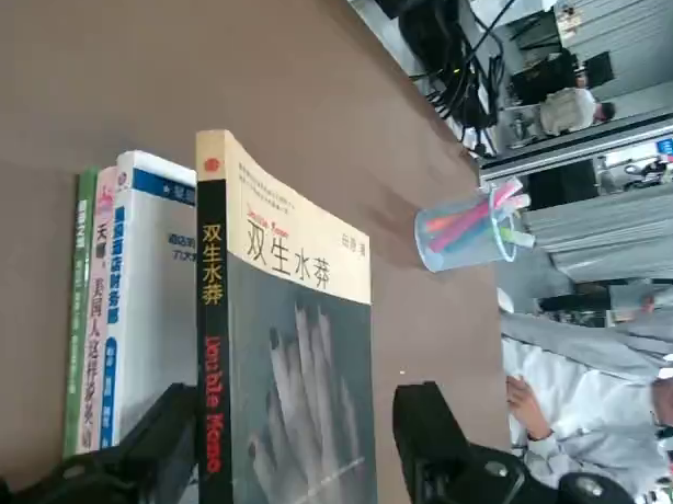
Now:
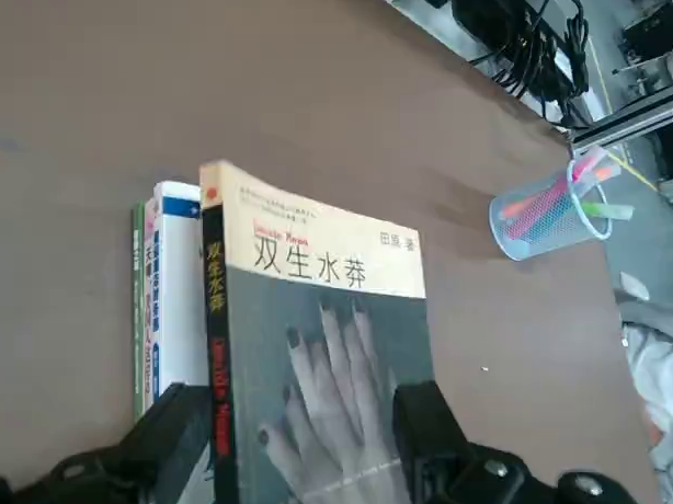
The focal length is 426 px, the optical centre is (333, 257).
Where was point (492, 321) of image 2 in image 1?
[410, 327]
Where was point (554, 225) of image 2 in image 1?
[470, 243]
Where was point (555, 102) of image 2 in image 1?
[471, 129]
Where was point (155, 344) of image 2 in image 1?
[110, 339]
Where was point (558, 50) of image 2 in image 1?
[481, 84]
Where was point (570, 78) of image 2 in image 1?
[486, 111]
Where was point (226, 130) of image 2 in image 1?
[187, 101]
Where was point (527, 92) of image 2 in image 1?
[451, 116]
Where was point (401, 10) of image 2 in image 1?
[358, 12]
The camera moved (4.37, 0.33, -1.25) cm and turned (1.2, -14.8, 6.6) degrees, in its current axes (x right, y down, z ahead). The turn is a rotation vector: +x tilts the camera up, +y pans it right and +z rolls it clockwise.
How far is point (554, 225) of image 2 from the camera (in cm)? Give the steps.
In image 1: (470, 243)
Lens distortion: small
Corrected for the turn = (470, 243) rotated by (-1.2, 14.8, -6.6) degrees = (603, 226)
Shift in x = 603 - 554 = 49 px
Pixels from centre = 603 - 333 = 270 px
Depth = (focal length × move right - pixels from centre × move ahead) / shift = (426 × 4.37 - 270 × (-1.25)) / 49 = (1861.62 - (-337.5)) / 49 = 2199.12 / 49 = 44.9 cm
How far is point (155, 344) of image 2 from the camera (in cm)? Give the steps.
In image 1: (110, 339)
Lens distortion: small
Corrected for the turn = (110, 339) rotated by (-1.2, 14.8, -6.6) degrees = (245, 358)
Shift in x = 245 - 155 = 90 px
Pixels from centre = 245 - 333 = -88 px
Depth = (focal length × move right - pixels from centre × move ahead) / shift = (426 × 4.37 - (-88) × (-1.25)) / 90 = (1861.62 - 110) / 90 = 1751.62 / 90 = 19.5 cm
